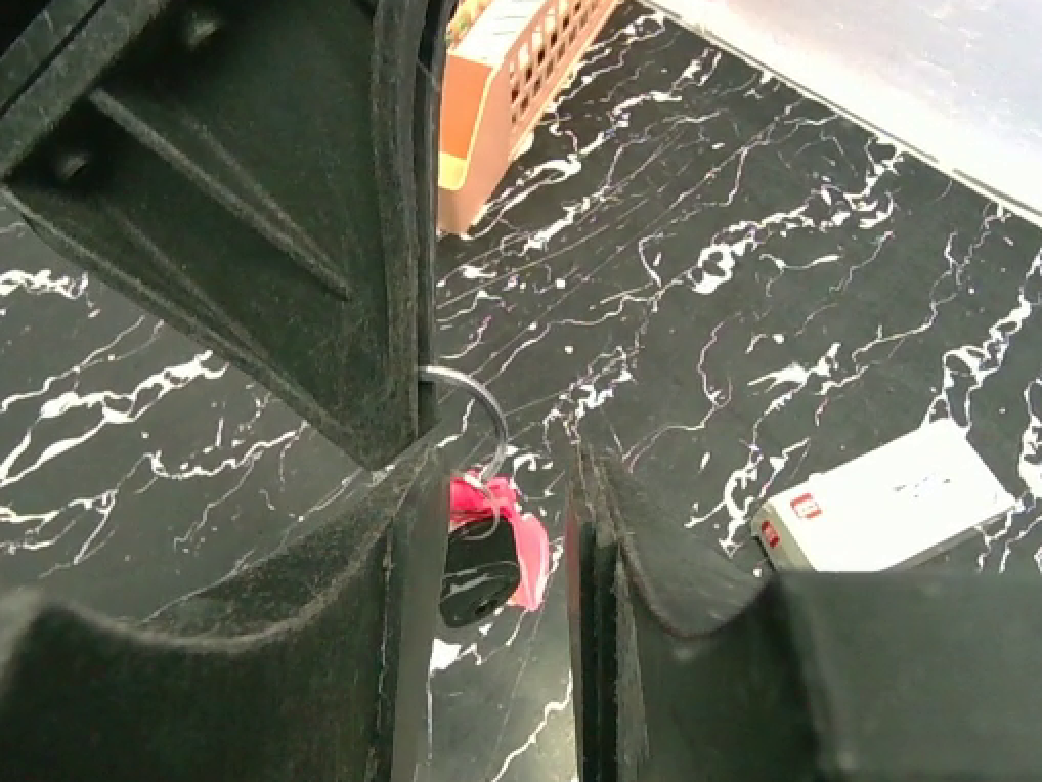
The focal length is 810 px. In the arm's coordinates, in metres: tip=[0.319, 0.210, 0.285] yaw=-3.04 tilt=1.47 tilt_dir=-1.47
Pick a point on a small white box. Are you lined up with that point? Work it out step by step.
Small white box: at (905, 500)
Where the gripper would land if lowered straight down: (530, 725)
Gap right in the picture: about 0.183 m
Gap up in the picture: about 0.092 m
Picture right, in the arm's axes = (cos(yaw), sin(yaw)) = (cos(-3.04), sin(-3.04)) = (-0.995, -0.101)
Picture up, in the arm's axes = (-sin(yaw), cos(yaw)) = (0.101, -0.995)
Move = gap right * picture right + gap up * picture up = 0.183 * (-0.995, -0.101) + 0.092 * (0.101, -0.995) = (-0.173, -0.110) m
New position = tip + move = (0.319, 0.210) + (-0.173, -0.110) = (0.146, 0.100) m
Length of the move = sqrt((-0.173)^2 + (-0.110)^2) = 0.205 m
Lined up (within 0.02 m)? 0.205 >= 0.02, so no
